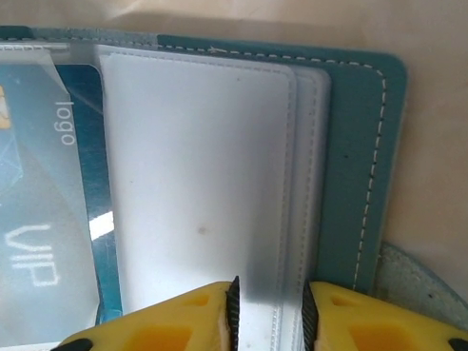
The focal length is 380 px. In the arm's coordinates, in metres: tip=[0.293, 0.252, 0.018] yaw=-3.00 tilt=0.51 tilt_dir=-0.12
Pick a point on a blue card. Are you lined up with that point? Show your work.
Blue card: pixel (21, 212)
Going straight down, the gripper lands at: (274, 294)
Gap right in the image ≈ -0.066 m
Gap up in the image ≈ 0.018 m
Image right, in the arm's axes = (cos(yaw), sin(yaw)) = (cos(-3.00), sin(-3.00)) = (-0.990, -0.141)
Image up, in the arm's axes = (-sin(yaw), cos(yaw)) = (0.141, -0.990)
Move = gap right * image right + gap up * image up = -0.066 * (-0.990, -0.141) + 0.018 * (0.141, -0.990) = (0.068, -0.009) m
Target = tip + move = (0.293, 0.252) + (0.068, -0.009) = (0.361, 0.243) m
Length of the move = sqrt(0.068^2 + (-0.009)^2) = 0.069 m
Lined up (within 0.02 m)? 0.069 >= 0.02, so no
